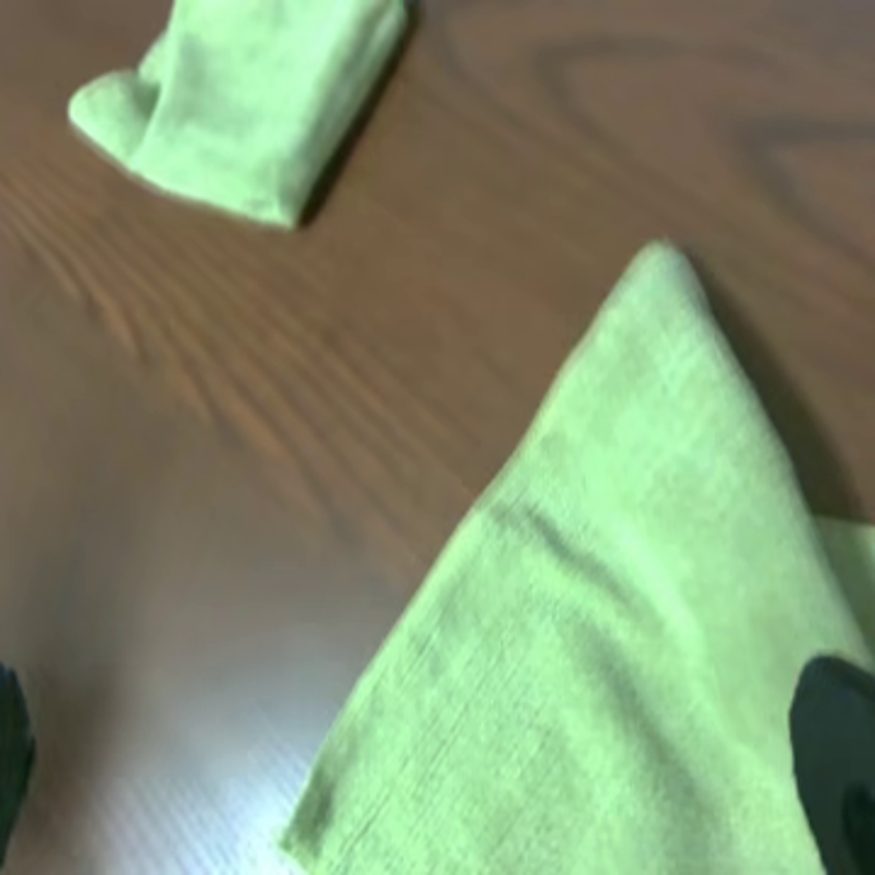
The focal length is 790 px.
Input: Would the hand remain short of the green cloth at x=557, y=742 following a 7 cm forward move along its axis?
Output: Yes
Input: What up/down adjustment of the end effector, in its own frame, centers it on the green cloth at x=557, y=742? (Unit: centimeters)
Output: Down: 14.9 cm
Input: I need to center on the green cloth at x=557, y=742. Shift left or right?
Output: Right
